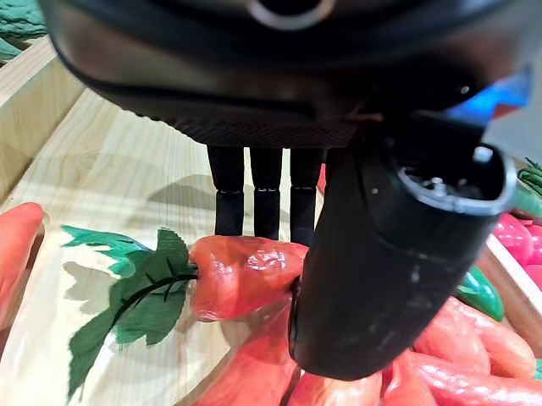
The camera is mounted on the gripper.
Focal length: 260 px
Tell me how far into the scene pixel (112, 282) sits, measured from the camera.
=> 12.9 centimeters
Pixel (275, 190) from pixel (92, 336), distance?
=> 11.0 centimeters
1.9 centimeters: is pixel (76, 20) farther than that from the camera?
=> yep
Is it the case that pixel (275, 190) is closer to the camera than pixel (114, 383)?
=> nope
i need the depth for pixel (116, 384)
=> 10.5 centimeters
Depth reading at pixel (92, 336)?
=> 11.3 centimeters
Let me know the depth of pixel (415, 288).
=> 5.3 centimeters
